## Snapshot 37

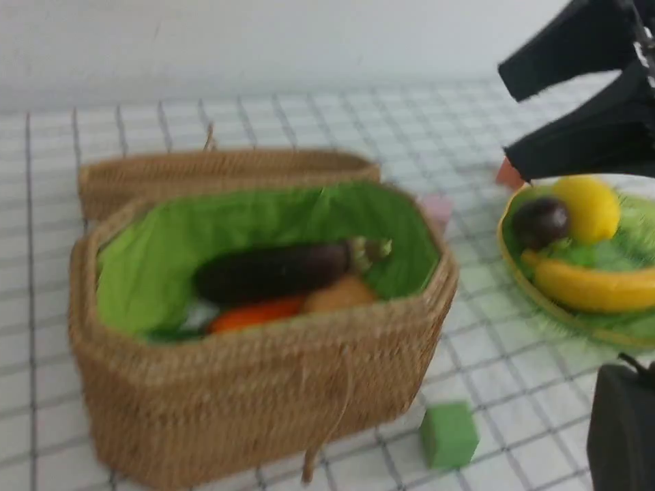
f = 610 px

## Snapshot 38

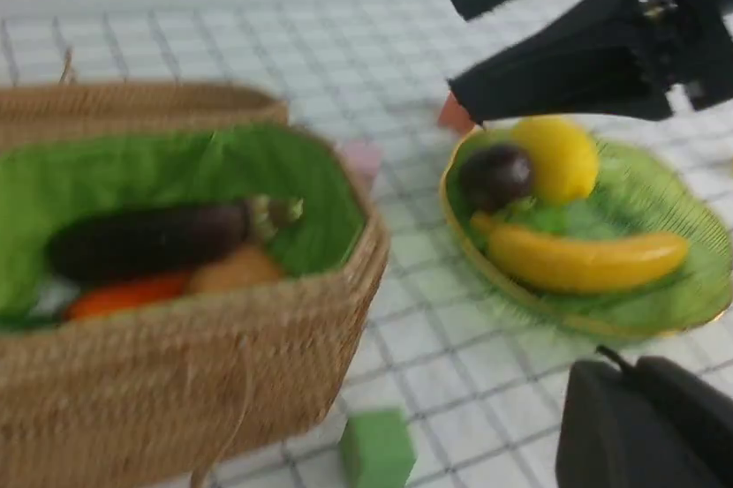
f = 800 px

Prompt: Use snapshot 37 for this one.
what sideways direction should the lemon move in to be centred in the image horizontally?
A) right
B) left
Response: B

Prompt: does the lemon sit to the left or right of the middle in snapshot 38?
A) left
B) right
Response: B

